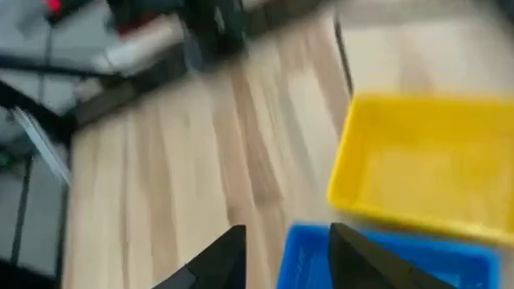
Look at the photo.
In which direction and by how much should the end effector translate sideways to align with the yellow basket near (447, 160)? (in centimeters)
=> 16.3 right
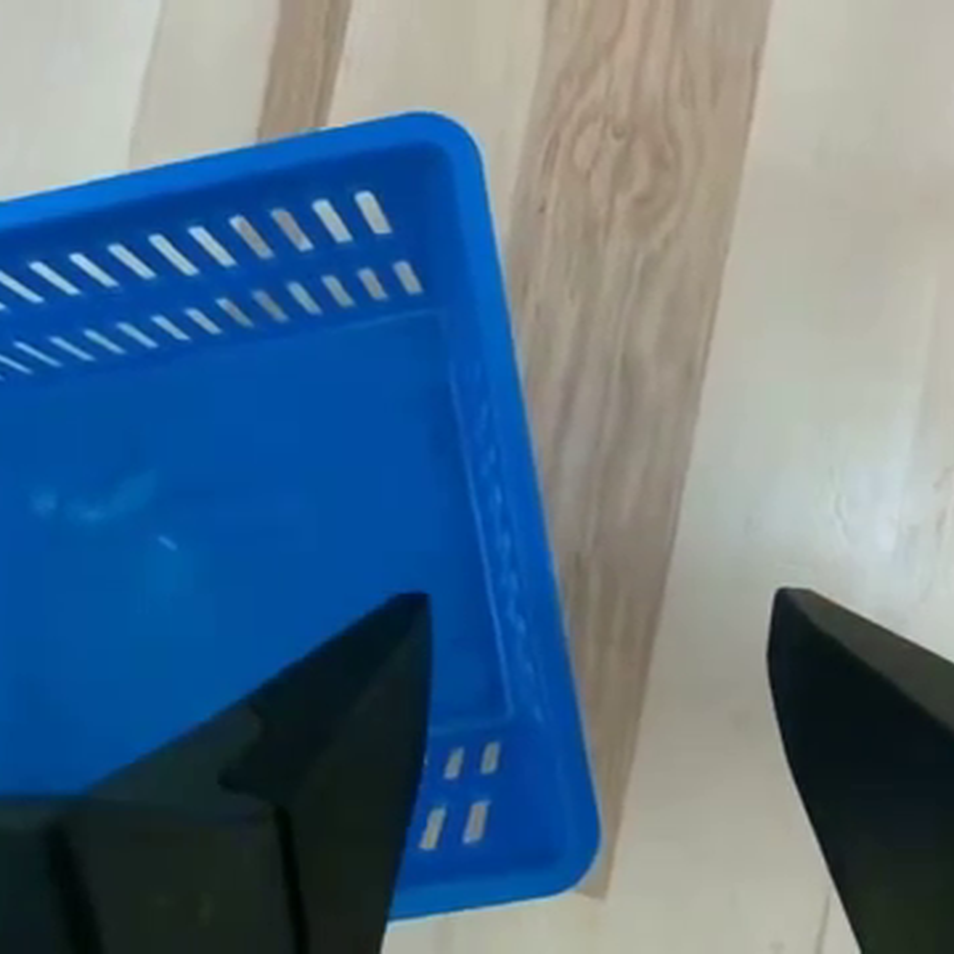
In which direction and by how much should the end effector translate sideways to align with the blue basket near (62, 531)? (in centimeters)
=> 11.0 left
